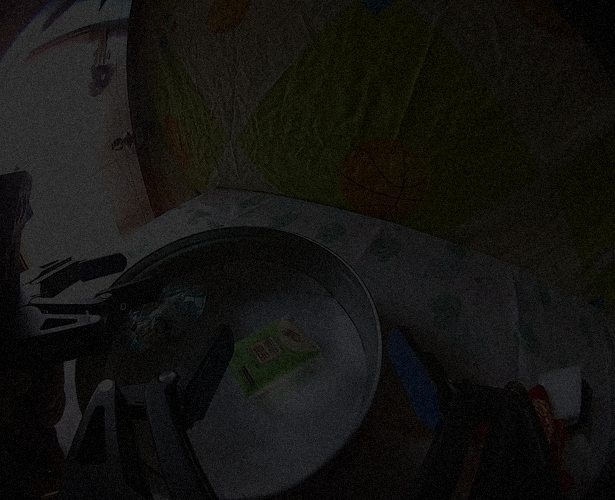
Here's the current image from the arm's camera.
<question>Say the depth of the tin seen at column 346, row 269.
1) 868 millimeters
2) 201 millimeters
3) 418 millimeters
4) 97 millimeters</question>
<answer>2</answer>
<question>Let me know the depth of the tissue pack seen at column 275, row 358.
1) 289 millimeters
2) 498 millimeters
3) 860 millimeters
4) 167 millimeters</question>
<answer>4</answer>
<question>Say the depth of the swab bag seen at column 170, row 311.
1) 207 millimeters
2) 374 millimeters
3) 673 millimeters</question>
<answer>1</answer>
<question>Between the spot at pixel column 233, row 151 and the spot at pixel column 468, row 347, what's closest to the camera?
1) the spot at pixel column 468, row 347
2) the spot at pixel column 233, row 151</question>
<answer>1</answer>
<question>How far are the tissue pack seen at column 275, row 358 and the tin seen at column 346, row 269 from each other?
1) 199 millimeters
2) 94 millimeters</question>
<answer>2</answer>
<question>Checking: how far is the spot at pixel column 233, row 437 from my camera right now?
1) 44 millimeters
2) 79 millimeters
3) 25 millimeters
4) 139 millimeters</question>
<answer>4</answer>
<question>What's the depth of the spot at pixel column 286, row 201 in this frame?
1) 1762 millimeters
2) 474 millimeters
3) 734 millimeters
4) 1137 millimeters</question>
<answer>2</answer>
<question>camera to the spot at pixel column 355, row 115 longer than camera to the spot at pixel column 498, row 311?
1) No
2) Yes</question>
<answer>2</answer>
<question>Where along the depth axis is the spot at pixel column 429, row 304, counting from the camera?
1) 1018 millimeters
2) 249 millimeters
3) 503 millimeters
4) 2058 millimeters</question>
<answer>2</answer>
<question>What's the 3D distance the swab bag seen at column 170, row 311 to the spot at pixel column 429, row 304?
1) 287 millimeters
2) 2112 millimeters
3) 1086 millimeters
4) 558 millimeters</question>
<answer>1</answer>
